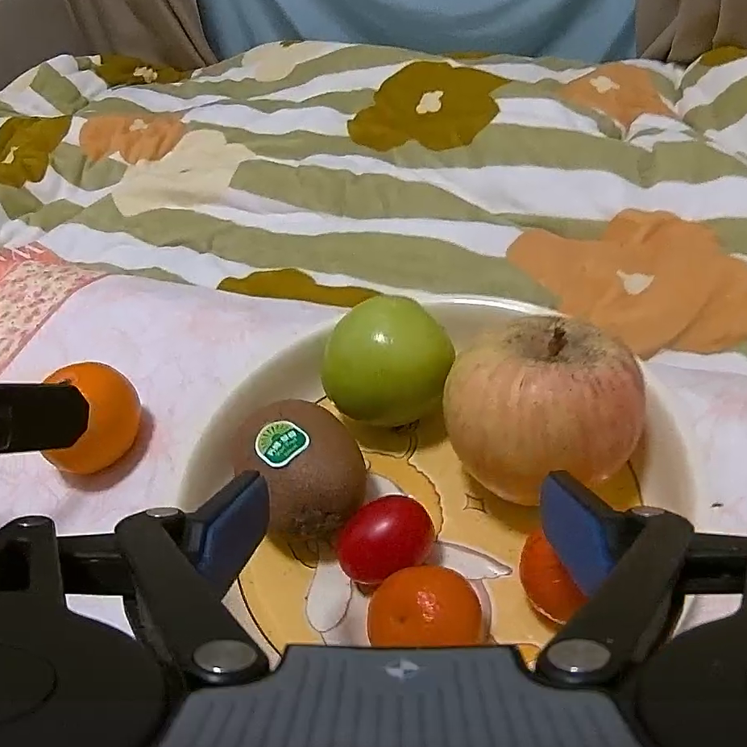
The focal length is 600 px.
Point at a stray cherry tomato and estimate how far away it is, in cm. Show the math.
Pixel: (388, 536)
Opposite edges: (338, 560), (430, 515)
Size in pixels = √((430 − 338)² + (560 − 515)²) = 102 px
True size ≈ 3.6 cm
Depth = focal length × true size / size in pixels = 600 × 3.6 / 102 = 21.2 cm
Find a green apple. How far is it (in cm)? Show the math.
Pixel: (388, 354)
Opposite edges: (367, 422), (407, 297)
Size in pixels = √((407 − 367)² + (422 − 297)²) = 131 px
True size ≈ 5.4 cm
Depth = focal length × true size / size in pixels = 600 × 5.4 / 131 = 24.7 cm
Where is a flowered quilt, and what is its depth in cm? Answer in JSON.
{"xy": [711, 209], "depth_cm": 63.3}
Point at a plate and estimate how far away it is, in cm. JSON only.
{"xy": [290, 595], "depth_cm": 21.0}
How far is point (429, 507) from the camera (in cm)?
23.3
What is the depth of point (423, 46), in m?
1.37
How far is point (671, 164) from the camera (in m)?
0.69
